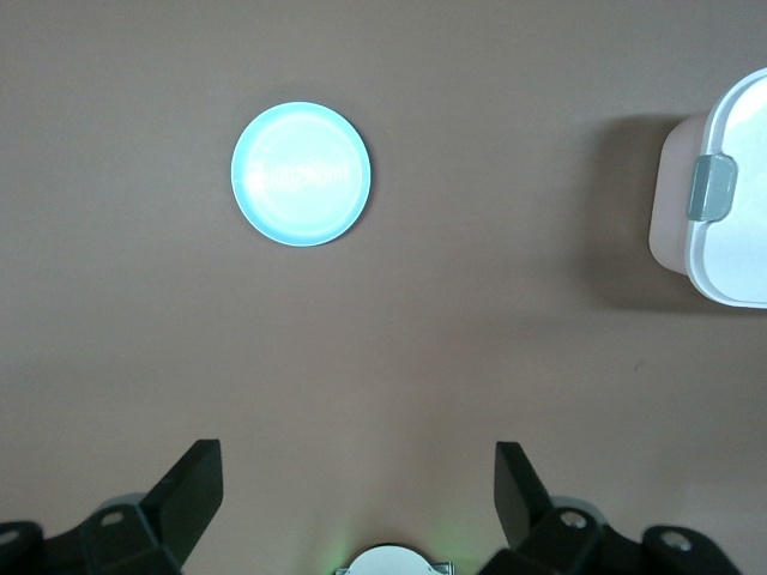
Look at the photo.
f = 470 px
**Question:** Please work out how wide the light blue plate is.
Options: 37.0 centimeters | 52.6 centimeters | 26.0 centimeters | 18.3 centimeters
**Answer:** 18.3 centimeters

